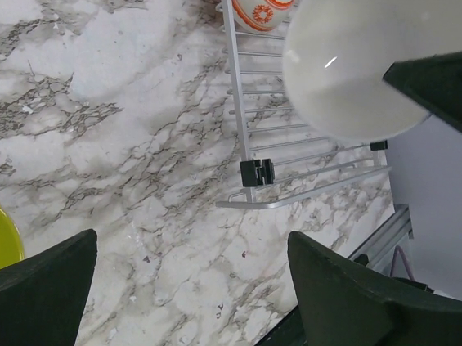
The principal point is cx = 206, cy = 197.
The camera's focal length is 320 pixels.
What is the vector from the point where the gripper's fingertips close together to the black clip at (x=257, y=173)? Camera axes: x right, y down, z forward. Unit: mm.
(64, -47, 211)
